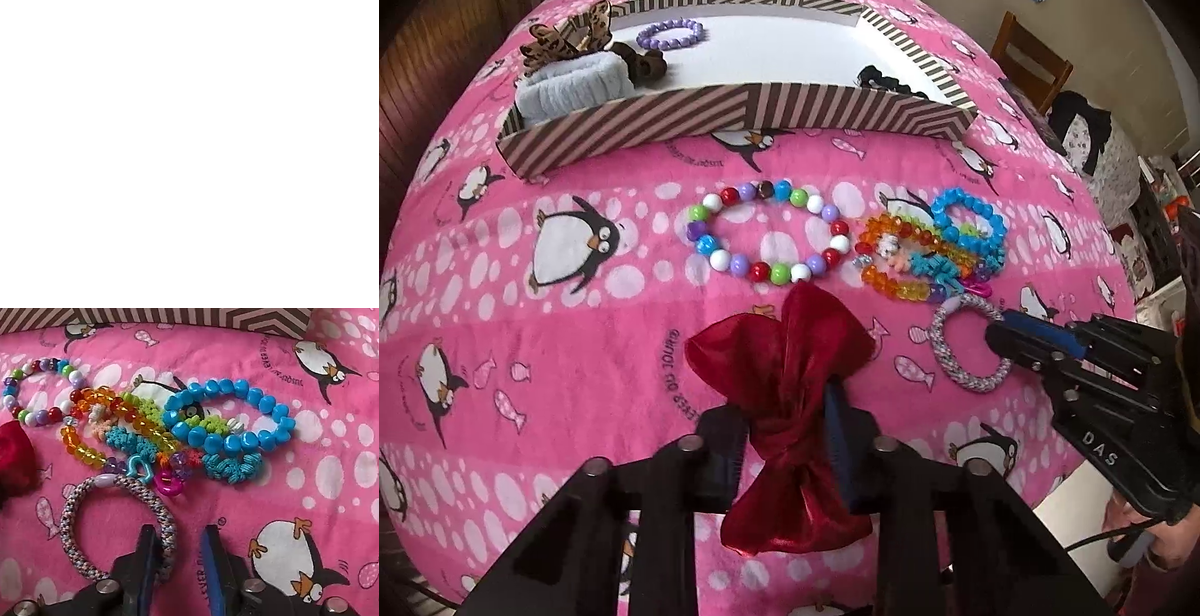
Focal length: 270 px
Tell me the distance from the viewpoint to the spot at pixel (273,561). 11.7 centimetres
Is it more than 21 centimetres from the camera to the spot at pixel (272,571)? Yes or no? no
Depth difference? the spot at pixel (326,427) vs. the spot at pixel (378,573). 3.7 centimetres
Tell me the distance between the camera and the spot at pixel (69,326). 20.3 centimetres
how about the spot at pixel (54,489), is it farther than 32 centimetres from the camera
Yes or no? no
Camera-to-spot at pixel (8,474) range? 12.9 centimetres
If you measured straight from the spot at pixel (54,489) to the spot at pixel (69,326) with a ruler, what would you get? 15.4 centimetres
